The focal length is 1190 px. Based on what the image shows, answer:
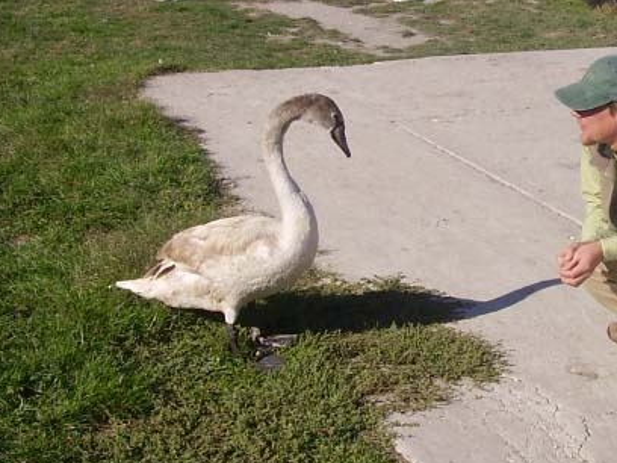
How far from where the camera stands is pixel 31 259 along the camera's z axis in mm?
5764

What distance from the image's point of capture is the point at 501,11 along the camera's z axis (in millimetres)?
13157

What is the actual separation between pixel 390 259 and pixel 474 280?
1.51ft

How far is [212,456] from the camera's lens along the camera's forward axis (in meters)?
4.06

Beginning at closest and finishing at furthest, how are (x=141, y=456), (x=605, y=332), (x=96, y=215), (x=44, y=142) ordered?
(x=141, y=456)
(x=605, y=332)
(x=96, y=215)
(x=44, y=142)

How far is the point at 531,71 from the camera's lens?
9.73 m

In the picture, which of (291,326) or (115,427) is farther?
(291,326)

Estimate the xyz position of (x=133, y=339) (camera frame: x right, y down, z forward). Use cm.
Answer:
(-69, 43, 486)

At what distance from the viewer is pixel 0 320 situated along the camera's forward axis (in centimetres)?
503

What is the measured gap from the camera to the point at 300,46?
11242mm

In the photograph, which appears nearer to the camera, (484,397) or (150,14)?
(484,397)

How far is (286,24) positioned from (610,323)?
8044mm

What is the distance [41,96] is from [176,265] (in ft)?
15.1

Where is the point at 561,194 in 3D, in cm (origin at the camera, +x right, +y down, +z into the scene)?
(143, -21, 665)

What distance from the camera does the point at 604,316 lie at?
5.08 metres

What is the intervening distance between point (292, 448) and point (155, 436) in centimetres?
48

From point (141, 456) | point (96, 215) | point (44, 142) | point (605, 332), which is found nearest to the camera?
point (141, 456)

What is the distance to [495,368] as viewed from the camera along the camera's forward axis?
15.2 ft

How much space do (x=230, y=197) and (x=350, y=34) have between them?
5.65 meters

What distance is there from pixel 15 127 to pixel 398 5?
649 cm

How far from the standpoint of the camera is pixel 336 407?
4.35 meters

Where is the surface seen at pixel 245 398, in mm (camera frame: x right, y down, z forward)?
(-225, 608, 4420)
